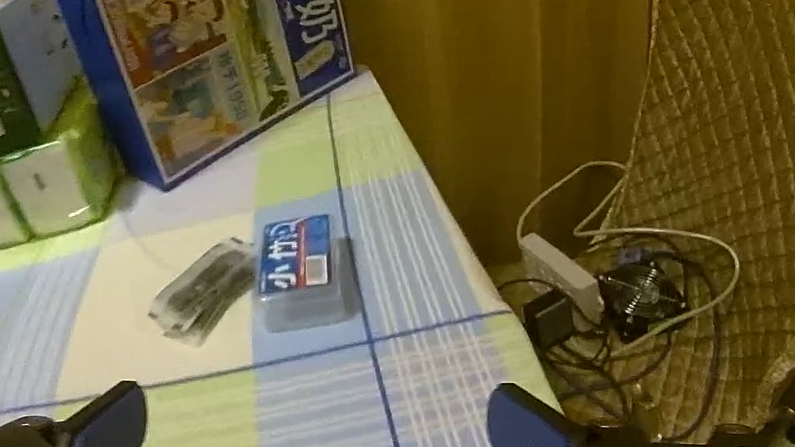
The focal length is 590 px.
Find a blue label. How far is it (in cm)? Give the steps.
Pixel: (294, 246)
Endpoints: (260, 256), (329, 256)
Apparent size = 329 - 260 = 69 px
True size: about 4.8 cm
Distance from the camera = focal length * true size / apparent size = 590 * 4.8 / 69 = 41.0 cm
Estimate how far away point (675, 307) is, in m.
0.683
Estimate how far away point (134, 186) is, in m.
0.584
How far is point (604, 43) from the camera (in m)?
0.756
